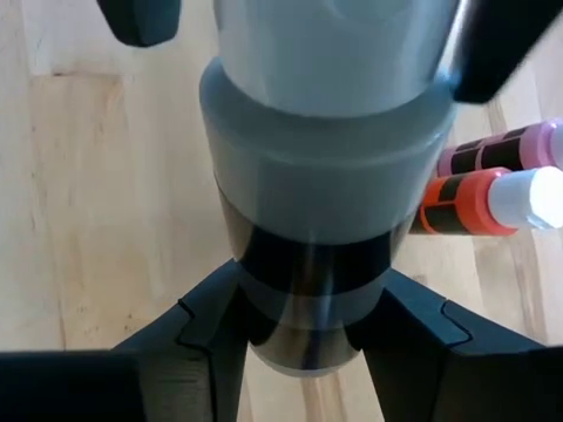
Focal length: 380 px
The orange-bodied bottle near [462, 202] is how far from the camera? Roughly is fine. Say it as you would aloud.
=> nineteen centimetres
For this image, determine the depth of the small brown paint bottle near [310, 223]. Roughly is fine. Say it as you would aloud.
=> five centimetres
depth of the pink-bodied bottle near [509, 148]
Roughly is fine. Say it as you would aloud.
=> twenty-one centimetres
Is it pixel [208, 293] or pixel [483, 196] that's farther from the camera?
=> pixel [483, 196]
